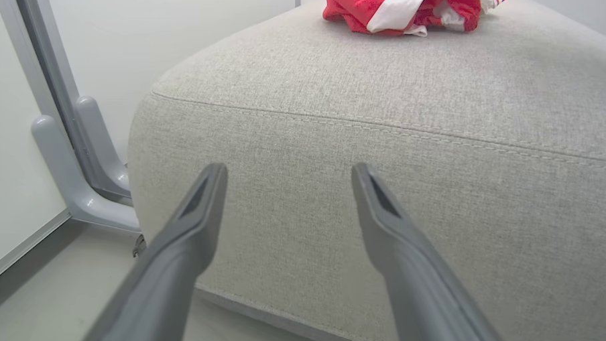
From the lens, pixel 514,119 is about 22.0 centimeters away.
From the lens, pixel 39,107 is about 47.2 centimeters away.
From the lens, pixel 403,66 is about 27.2 centimeters away.
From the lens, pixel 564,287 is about 21.6 centimeters away.
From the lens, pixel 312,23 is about 39.7 centimeters away.
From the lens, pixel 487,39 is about 30.9 centimeters away.
